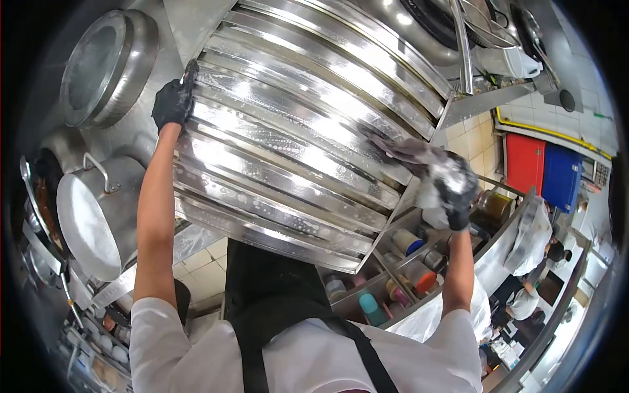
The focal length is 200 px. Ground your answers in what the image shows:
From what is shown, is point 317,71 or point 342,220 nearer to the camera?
point 317,71

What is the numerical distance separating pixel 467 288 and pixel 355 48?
1.930 feet

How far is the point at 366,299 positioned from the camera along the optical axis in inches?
40.52

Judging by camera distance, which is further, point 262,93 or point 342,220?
point 342,220

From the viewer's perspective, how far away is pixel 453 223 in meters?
0.319

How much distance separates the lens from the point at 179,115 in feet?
0.954

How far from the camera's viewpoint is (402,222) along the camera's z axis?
1505 millimetres

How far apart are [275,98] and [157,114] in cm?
25.8

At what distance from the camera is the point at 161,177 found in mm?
253

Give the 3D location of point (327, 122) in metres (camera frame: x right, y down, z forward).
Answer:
(0.020, -0.171, 0.410)

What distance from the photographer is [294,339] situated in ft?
0.671

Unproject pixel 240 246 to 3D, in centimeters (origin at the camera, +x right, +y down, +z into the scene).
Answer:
(-25.6, 14.4, 61.9)

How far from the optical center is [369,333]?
0.269 m

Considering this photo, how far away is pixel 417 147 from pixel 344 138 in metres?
0.168

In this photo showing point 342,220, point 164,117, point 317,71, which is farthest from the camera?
point 342,220

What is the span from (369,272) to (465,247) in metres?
1.395

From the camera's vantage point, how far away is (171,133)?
10.81 inches

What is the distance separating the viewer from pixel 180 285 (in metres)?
1.370

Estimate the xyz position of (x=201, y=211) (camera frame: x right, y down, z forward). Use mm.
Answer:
(-273, 21, 412)

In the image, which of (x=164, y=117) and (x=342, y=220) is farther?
(x=342, y=220)

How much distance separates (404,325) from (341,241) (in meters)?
0.569

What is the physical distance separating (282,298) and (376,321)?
2.273 feet

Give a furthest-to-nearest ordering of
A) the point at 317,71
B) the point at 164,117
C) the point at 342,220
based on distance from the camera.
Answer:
the point at 342,220 > the point at 317,71 > the point at 164,117
